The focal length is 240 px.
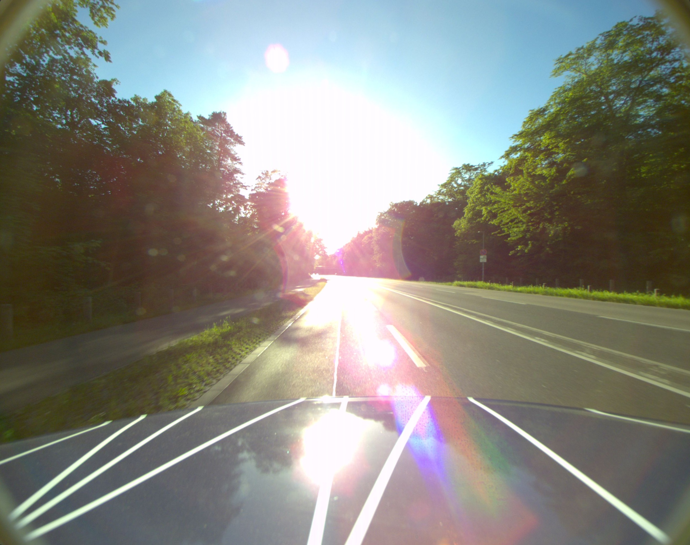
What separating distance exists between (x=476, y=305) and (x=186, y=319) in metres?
12.0

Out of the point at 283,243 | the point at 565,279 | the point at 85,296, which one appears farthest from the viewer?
the point at 283,243

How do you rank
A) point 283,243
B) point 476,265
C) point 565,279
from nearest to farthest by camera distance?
point 565,279 → point 476,265 → point 283,243

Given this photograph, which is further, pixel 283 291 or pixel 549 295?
pixel 283 291

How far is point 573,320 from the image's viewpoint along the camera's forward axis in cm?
754

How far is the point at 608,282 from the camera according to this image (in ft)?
49.1

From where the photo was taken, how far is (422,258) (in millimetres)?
51222

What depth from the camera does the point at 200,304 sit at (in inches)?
476

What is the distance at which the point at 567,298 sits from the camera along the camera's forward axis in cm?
1181

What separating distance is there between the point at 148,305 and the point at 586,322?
15601mm

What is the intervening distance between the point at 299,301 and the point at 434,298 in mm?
7948

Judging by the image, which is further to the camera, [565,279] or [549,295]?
[565,279]

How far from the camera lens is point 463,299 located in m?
13.4

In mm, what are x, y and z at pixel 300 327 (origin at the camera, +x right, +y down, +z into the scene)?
(-1459, 1658, 7702)

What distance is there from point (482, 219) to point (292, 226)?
24826 millimetres

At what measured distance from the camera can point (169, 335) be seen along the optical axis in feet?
21.8

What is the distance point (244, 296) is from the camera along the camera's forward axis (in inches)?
658

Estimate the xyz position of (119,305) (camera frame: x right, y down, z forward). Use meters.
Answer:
(-8.17, 1.11, 8.73)

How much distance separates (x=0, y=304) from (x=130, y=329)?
11.8ft

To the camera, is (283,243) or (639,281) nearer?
(639,281)

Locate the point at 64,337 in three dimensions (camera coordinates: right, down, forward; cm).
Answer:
(-717, 157, 616)

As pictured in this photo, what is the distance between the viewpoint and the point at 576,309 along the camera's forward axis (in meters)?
9.37

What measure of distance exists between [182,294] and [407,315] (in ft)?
38.1
